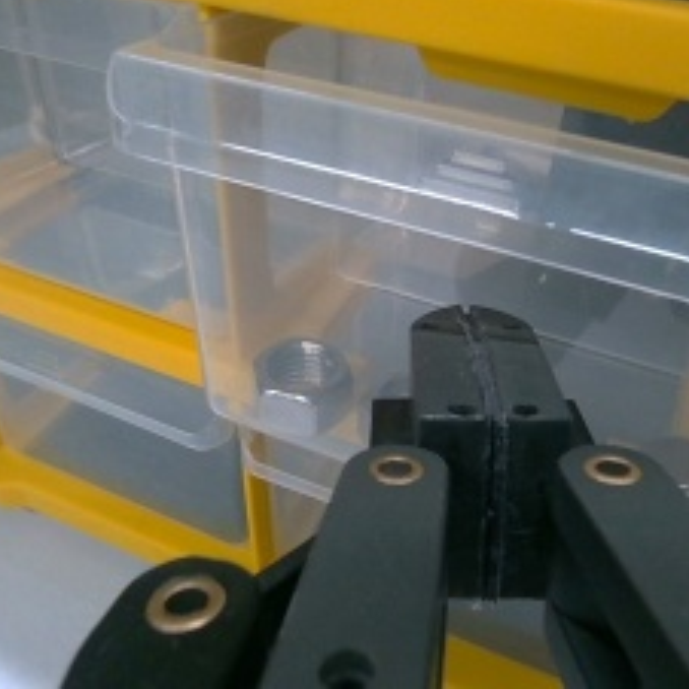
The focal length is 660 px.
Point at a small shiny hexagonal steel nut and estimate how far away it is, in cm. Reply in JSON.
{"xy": [300, 367], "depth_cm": 14.7}
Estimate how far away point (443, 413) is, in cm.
8.2
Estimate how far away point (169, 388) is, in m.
0.18
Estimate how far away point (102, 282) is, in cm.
17.5
